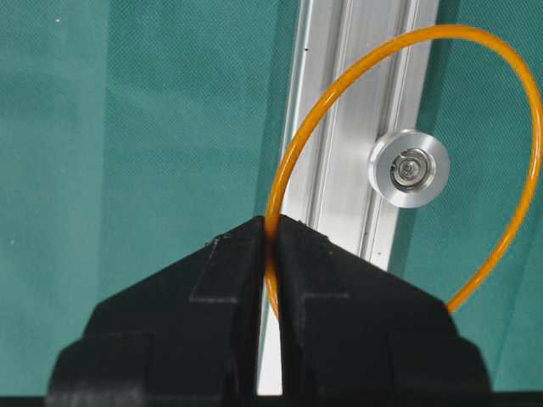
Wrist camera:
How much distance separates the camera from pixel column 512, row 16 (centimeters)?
29.0 centimeters

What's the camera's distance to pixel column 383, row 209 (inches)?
11.1 inches

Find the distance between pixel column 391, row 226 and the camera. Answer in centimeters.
28.5 centimeters

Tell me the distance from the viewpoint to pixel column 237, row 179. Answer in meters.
0.296 meters

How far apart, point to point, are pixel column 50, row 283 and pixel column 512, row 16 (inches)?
11.2 inches

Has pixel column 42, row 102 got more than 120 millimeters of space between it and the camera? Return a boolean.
true

